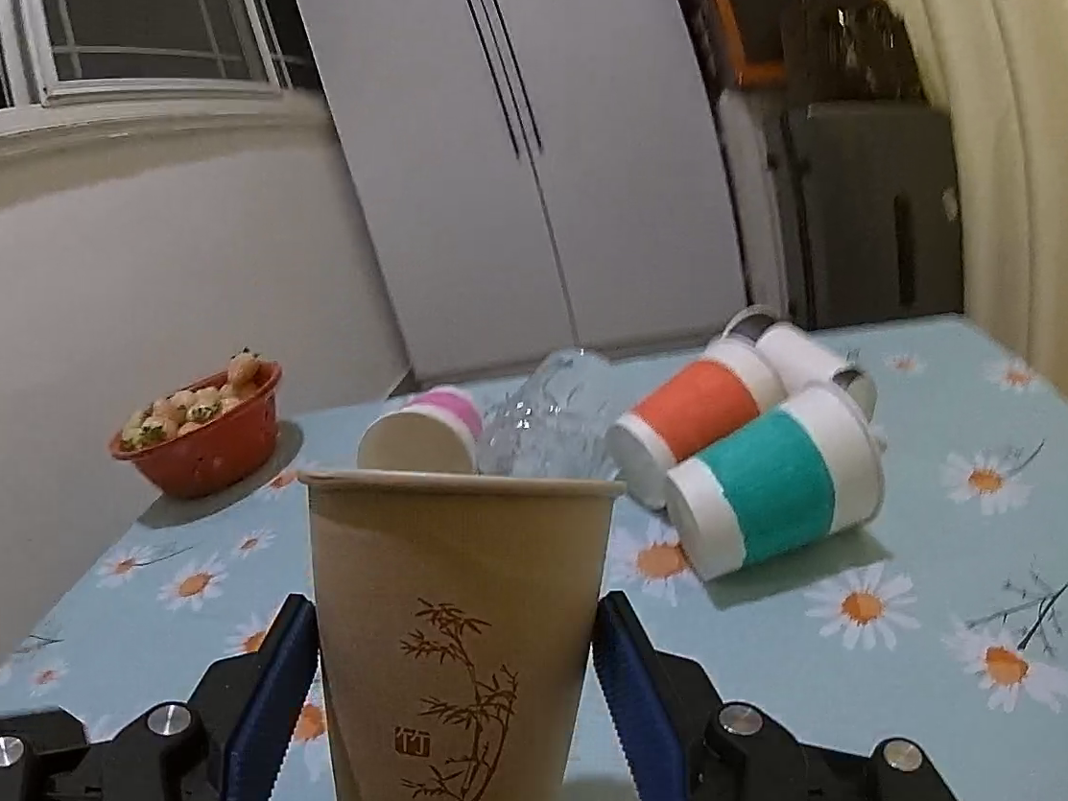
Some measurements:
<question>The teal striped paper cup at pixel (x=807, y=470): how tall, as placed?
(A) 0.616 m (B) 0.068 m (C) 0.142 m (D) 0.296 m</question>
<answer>B</answer>
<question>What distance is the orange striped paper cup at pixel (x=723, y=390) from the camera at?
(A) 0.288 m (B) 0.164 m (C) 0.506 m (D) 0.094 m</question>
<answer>A</answer>
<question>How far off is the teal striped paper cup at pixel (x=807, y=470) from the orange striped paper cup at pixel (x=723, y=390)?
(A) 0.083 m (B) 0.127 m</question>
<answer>A</answer>
